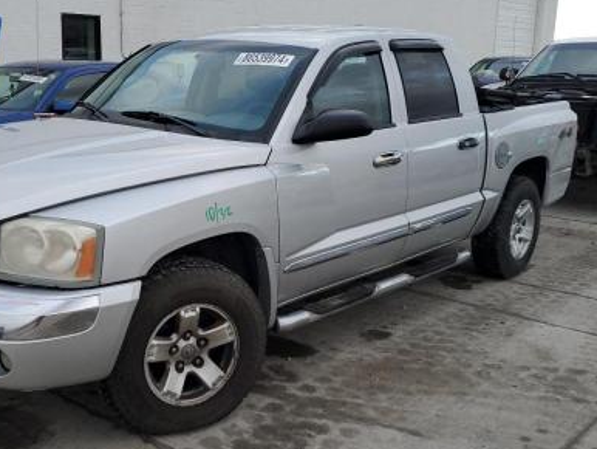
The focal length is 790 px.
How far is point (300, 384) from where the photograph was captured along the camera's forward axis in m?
4.17

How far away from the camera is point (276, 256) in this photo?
3808 mm

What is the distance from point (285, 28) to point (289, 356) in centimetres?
197

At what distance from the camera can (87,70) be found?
26.0 ft

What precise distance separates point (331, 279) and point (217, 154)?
108 cm

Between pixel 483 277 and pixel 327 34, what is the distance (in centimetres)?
270

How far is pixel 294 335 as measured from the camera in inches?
193

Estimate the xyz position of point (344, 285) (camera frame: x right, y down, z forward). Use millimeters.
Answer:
(262, 356, 4629)

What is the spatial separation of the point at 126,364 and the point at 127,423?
353 millimetres

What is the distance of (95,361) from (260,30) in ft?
8.26

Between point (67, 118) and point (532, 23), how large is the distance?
24653 mm

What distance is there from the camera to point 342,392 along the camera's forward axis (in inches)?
162

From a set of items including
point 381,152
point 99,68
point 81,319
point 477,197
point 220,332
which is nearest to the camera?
point 81,319

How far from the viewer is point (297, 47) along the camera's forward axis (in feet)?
14.0

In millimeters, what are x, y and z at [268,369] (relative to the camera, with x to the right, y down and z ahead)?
(-167, 796, 4341)

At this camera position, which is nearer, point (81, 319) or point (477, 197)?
point (81, 319)

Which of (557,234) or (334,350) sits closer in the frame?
(334,350)

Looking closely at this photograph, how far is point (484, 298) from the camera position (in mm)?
5829

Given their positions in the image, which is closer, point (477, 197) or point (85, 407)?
point (85, 407)

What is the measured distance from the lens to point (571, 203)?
981 cm

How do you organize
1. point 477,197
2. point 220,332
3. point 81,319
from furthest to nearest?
1. point 477,197
2. point 220,332
3. point 81,319

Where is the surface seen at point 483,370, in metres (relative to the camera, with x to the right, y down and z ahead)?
(1.03, 0.82, 4.50)

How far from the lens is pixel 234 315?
352cm
